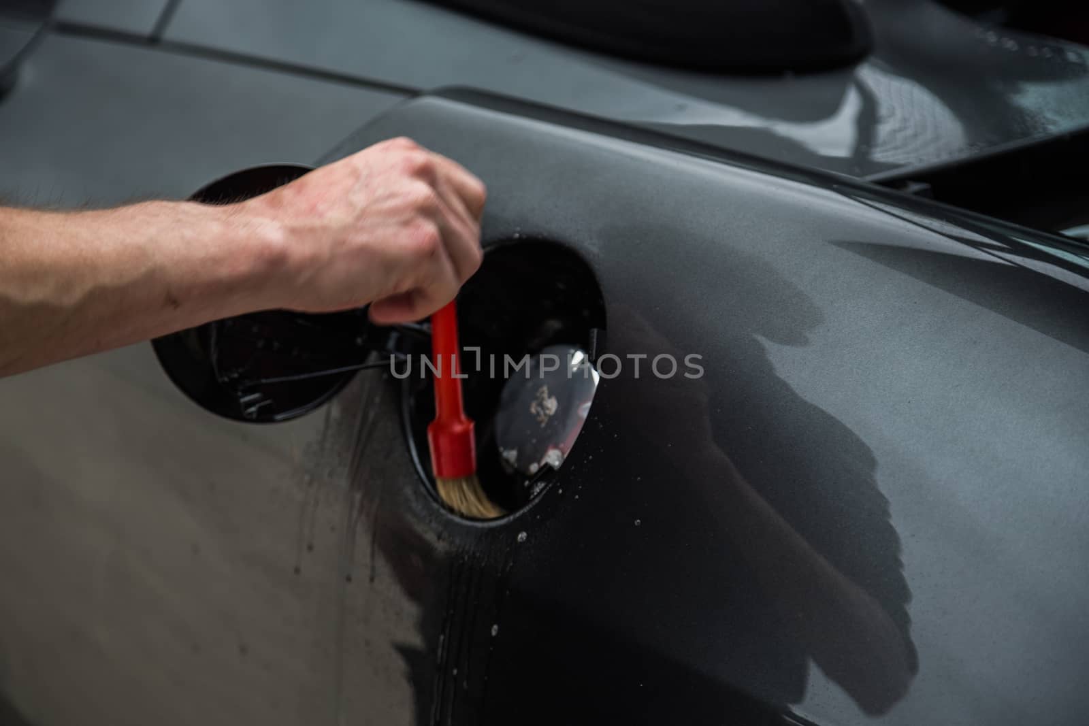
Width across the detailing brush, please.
25 millimeters
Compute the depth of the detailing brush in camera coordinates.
888 millimeters
